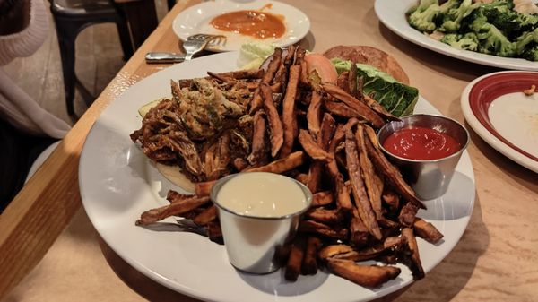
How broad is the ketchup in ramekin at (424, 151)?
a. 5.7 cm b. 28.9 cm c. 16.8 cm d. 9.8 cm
a

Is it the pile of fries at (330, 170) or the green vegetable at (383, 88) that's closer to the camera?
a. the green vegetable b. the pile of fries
b

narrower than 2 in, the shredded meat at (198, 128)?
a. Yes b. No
b

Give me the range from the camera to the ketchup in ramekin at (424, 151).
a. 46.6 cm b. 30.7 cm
a

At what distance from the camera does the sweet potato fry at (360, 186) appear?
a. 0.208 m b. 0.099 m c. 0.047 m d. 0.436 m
d

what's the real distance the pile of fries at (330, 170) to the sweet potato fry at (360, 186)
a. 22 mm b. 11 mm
a

